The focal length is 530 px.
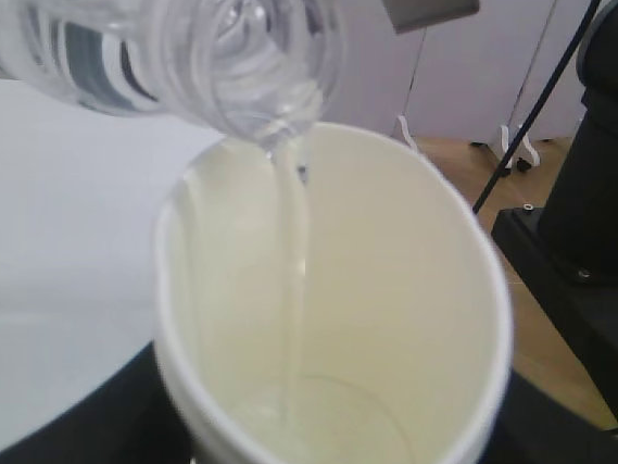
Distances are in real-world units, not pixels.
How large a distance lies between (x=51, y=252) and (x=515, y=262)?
0.998 feet

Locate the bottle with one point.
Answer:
(175,36)

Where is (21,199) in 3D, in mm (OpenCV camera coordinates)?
(-189, -22, 353)

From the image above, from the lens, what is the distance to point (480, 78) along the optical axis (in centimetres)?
198.1

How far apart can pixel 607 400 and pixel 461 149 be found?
1968mm

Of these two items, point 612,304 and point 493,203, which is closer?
point 612,304

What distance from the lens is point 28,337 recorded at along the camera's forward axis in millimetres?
268

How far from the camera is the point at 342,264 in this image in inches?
5.05

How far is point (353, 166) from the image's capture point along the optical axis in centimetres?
11.7

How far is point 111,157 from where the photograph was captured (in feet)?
1.339

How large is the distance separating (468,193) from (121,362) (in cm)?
177.0

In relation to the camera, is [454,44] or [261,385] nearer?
[261,385]

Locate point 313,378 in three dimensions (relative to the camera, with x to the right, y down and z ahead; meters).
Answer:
(0.001, 0.039, 0.143)

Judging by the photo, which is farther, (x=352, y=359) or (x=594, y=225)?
(x=594, y=225)

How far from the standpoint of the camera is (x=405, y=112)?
78.57 inches

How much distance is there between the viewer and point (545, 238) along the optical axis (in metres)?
0.367

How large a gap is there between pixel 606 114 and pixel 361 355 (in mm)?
267

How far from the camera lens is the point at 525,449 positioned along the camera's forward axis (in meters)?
0.070
